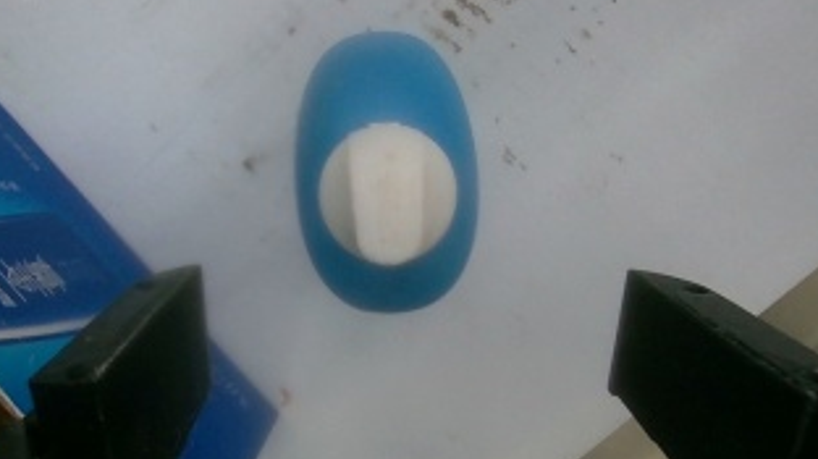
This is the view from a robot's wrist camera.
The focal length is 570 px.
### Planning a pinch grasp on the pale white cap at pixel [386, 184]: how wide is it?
The pale white cap at pixel [386, 184] is approximately 3.1 centimeters in width.

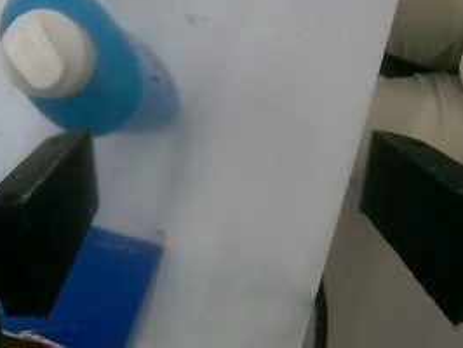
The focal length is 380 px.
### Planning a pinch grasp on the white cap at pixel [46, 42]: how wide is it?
The white cap at pixel [46, 42] is approximately 3.1 centimeters in width.

